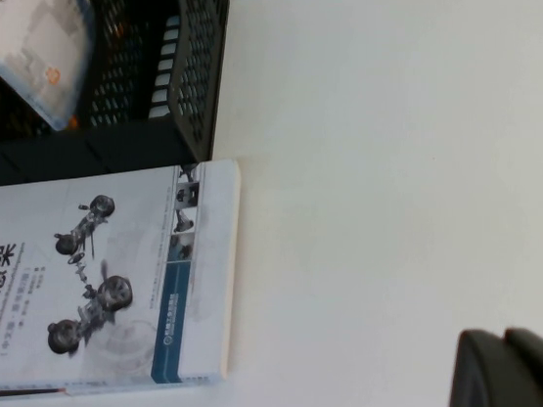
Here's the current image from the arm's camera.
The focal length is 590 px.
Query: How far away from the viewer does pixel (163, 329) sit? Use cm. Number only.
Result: 44.6
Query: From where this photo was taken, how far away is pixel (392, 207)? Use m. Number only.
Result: 0.494
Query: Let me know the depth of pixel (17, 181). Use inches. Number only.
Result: 21.8
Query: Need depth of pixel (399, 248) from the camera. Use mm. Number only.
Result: 473
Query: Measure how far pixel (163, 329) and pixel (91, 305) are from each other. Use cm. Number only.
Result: 6.7
